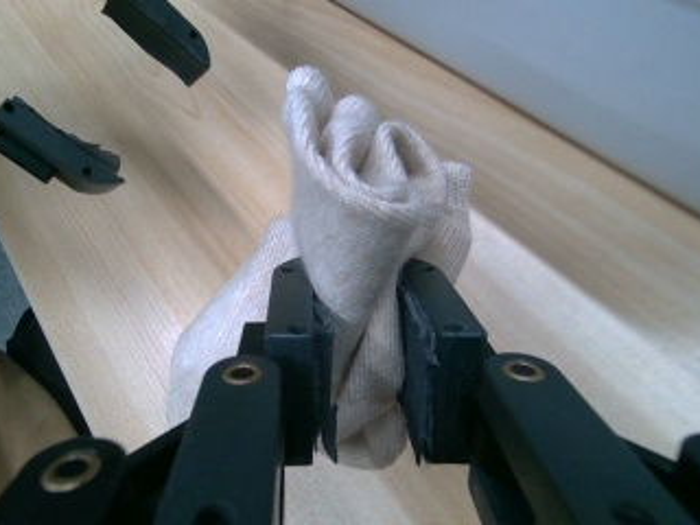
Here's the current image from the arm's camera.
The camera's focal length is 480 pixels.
[request] Which one is more in the foreground, the spot at [246, 167] or the tabletop @ [561, 296]?
[reply] the tabletop @ [561, 296]
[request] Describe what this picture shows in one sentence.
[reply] A black two-fingered gripper pinches a bunched, cream-coloured knitted cloth item, possibly a sock, above a light wood-grain tabletop, with the tips of another black gripper at the upper left.
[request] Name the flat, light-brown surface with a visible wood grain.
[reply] A wooden tabletop
[request] Which is farther from the spot the photo was taken from, the spot at [359, 222] or the spot at [495, 40]?
[reply] the spot at [495, 40]
